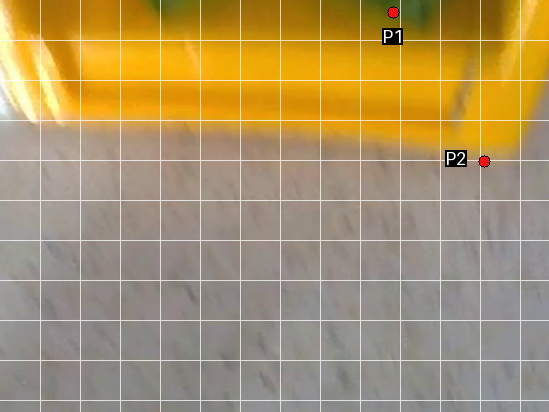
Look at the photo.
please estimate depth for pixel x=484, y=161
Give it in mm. about 208 mm
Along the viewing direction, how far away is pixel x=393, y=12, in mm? about 186 mm
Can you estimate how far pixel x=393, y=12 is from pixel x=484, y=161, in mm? about 49 mm
